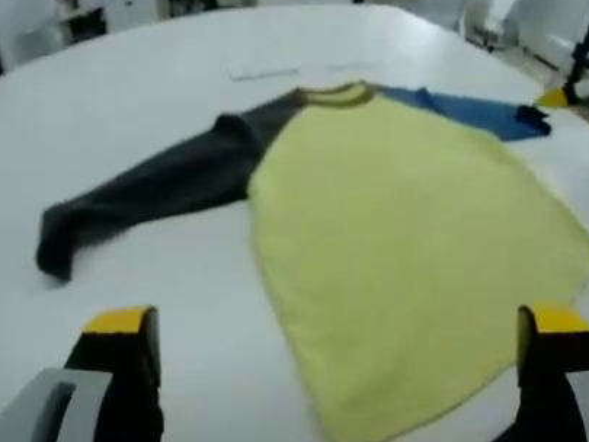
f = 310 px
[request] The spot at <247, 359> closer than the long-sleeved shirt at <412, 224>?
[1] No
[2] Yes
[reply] 2
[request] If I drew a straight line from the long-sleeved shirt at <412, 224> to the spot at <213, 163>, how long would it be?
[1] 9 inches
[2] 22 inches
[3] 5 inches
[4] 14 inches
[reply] 1
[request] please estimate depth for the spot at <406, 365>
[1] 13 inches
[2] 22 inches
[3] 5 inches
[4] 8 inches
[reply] 4
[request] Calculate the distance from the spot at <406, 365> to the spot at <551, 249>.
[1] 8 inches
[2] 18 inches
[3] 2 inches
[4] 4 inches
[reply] 1
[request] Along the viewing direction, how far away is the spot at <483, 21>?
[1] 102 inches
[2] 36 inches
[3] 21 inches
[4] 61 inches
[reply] 1
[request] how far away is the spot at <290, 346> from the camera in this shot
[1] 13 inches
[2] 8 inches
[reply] 2
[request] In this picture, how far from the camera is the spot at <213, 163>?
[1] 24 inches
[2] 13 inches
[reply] 2
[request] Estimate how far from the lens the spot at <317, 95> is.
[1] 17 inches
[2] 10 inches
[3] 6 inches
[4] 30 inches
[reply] 1
